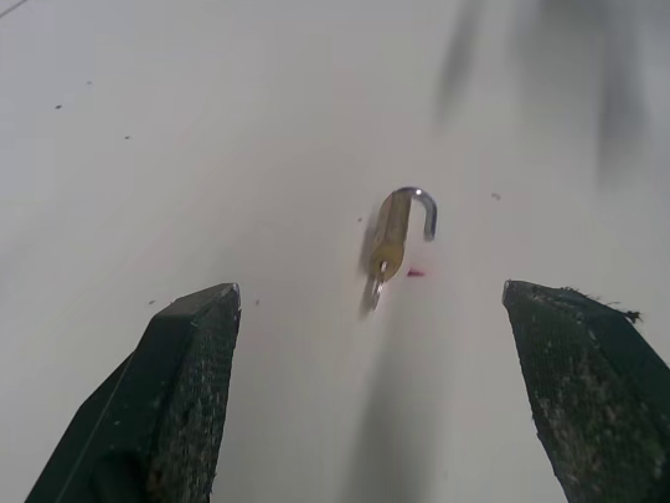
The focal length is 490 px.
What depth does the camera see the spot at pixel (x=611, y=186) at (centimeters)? The depth is 21.5 cm.
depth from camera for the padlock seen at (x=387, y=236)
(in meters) Close to 0.176 m.
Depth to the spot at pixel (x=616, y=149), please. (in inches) 9.0 in.
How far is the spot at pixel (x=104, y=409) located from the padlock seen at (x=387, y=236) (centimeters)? Close to 12.6 cm.
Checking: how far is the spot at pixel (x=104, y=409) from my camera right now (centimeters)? Close to 6.3 cm.
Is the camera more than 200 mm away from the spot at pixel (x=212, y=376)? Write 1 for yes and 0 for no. 0
